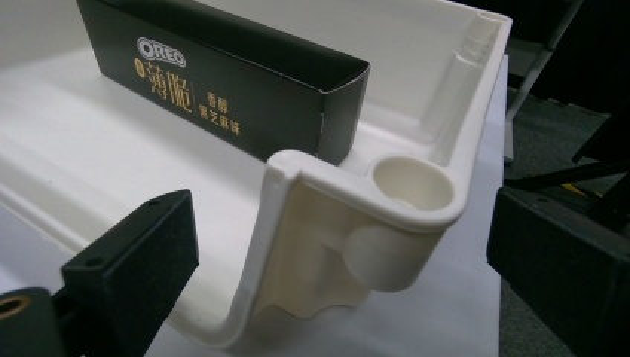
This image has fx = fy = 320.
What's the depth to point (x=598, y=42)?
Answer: 1.757 meters.
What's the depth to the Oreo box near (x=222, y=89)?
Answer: 0.169 meters.
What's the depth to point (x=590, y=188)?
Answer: 1.378 meters.
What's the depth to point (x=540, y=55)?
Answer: 1.485 meters.
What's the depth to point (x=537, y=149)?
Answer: 1.574 meters.
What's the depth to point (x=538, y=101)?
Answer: 2.019 meters.
